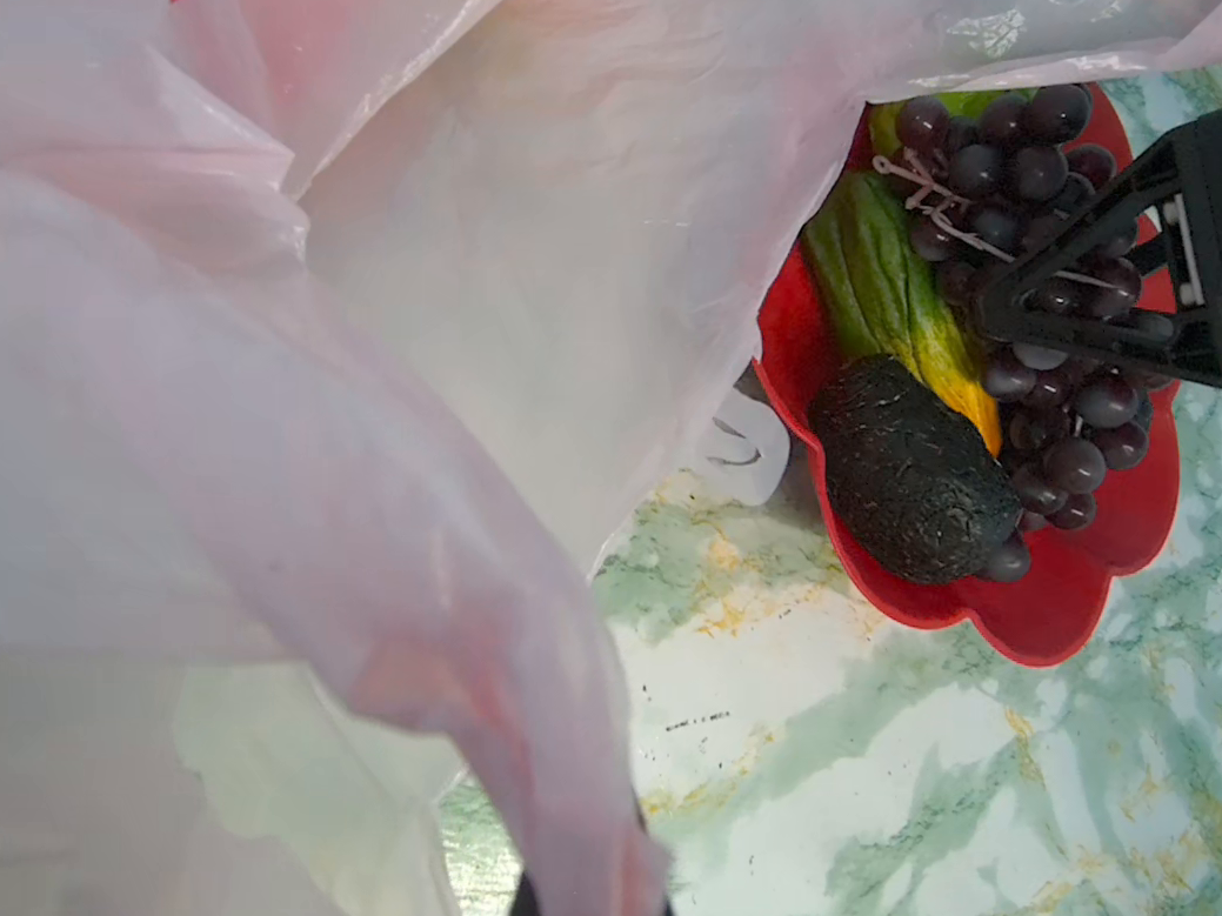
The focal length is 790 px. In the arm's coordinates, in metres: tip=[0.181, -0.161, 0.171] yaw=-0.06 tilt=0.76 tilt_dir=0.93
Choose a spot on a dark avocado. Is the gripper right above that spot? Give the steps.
Dark avocado: at (915, 476)
Spot straight below the gripper: (323, 621)
Gap right in the picture ≈ 0.180 m
Gap up in the picture ≈ 0.039 m
Picture right, in the arm's axes = (cos(yaw), sin(yaw)) = (cos(-0.06), sin(-0.06)) = (0.998, -0.060)
Picture up, in the arm's axes = (-sin(yaw), cos(yaw)) = (0.060, 0.998)
Move = gap right × picture right + gap up × picture up = 0.180 × (0.998, -0.060) + 0.039 × (0.060, 0.998) = (0.182, 0.028) m
New position = tip + move = (0.181, -0.161) + (0.182, 0.028) = (0.363, -0.133) m
Length of the move = √(0.182² + 0.028²) = 0.184 m
Lined up (within 0.02 m)? 0.184 ≥ 0.02, so no
